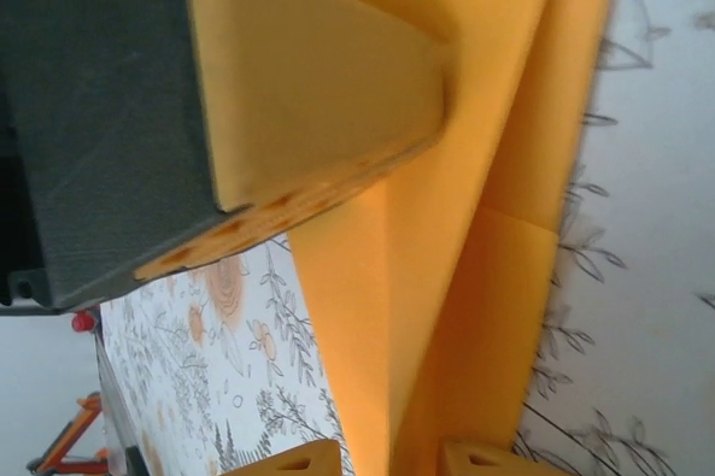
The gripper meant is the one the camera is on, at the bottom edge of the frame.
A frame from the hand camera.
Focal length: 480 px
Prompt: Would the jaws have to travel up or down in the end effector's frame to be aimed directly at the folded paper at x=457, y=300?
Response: Up.

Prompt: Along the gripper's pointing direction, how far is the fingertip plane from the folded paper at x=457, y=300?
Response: 1.0 centimeters.

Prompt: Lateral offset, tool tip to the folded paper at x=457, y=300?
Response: 1.3 centimeters right.

